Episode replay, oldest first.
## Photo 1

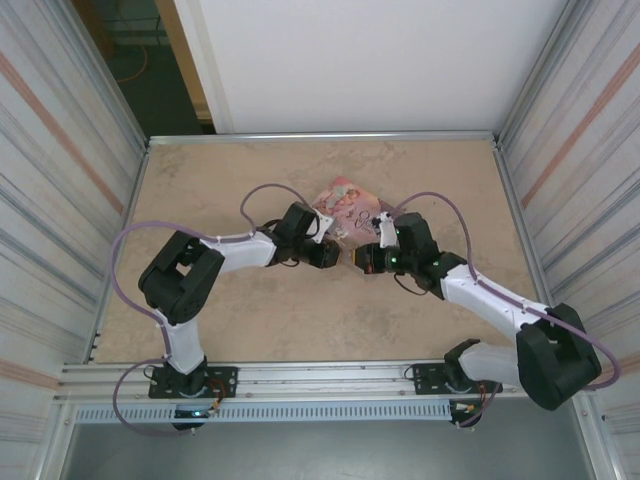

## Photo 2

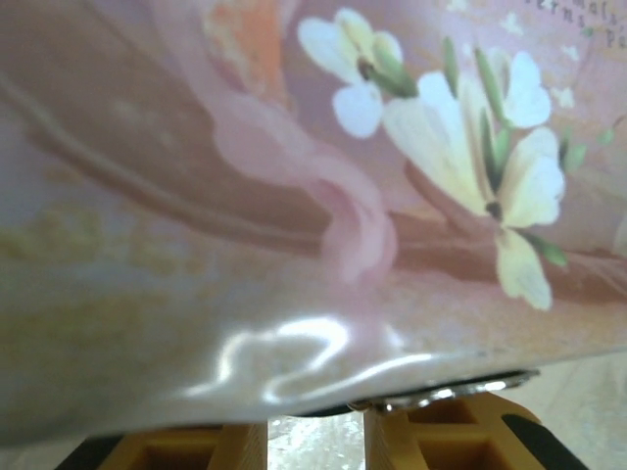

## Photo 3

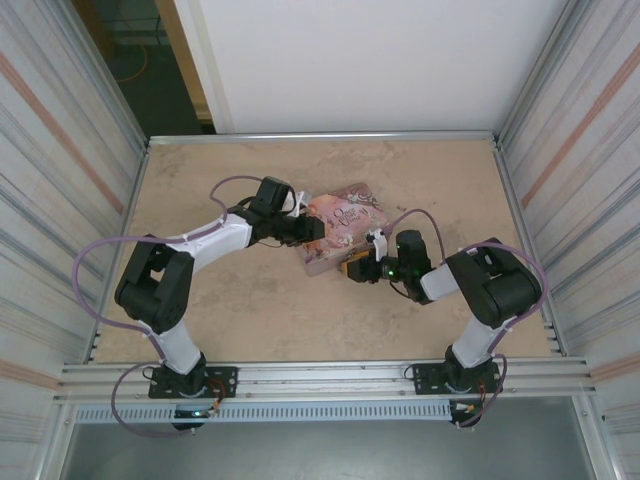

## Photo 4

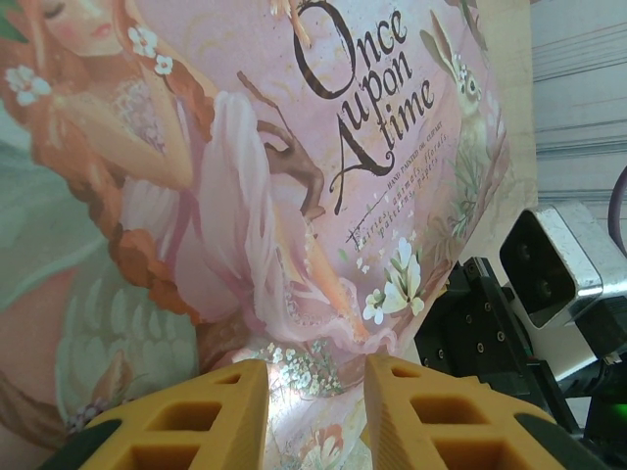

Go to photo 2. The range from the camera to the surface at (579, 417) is 18 cm.
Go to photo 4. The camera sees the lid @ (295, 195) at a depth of 10 cm.
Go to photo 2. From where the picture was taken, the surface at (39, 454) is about 9 cm away.
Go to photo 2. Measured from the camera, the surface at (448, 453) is 6 cm away.
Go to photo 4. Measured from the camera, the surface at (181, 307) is 8 cm away.
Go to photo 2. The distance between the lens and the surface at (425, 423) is 6 cm.
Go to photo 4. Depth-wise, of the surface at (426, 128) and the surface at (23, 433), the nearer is the surface at (23, 433).
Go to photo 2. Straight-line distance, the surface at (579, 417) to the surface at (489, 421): 17 cm.
